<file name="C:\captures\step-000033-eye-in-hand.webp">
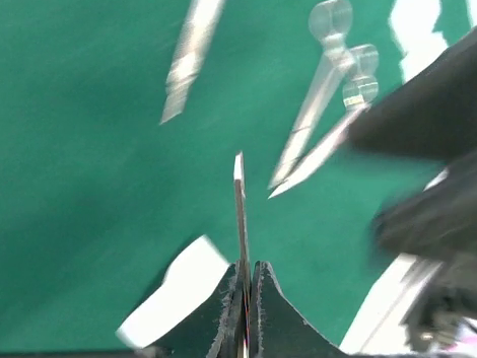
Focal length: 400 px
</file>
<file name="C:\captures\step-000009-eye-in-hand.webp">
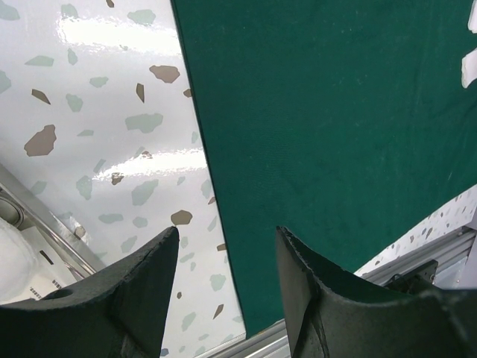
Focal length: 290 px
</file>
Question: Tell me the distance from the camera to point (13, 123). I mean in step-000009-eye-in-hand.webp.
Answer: Maybe 0.163 m.

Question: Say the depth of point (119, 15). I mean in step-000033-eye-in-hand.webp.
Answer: The camera is 0.188 m from point (119, 15).

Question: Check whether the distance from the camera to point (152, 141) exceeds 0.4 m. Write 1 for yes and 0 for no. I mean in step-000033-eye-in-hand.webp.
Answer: 0

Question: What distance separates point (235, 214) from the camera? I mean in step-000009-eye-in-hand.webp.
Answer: Estimated at 0.271 m.

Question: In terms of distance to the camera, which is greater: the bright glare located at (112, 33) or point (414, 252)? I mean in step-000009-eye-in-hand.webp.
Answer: Point (414, 252).

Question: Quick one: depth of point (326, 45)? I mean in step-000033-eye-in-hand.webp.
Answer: Maybe 0.281 m.

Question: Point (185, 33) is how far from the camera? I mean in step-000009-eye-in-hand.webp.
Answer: 0.198 m from the camera.

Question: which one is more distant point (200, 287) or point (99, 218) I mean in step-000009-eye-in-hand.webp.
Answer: It's point (200, 287).

